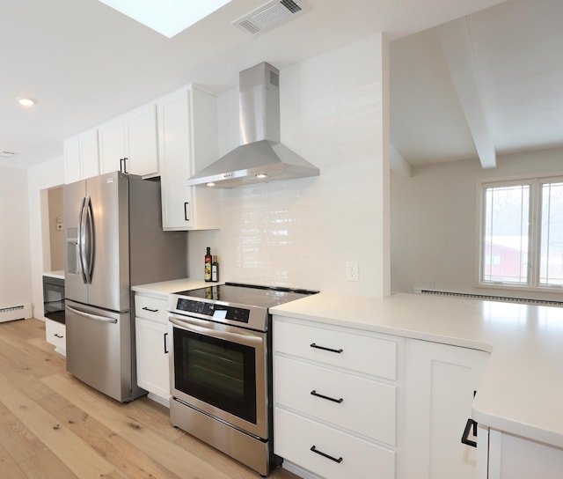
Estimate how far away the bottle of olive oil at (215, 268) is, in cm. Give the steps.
Edge pixels: (215, 254), (215, 282)
Real size ≈ 23.4 cm
Apparent size = 282 − 254 = 28 px
Focal length ≈ 330 px
Distance = focal length × real size / apparent size = 330 × 23.4 / 28 = 275.8 cm
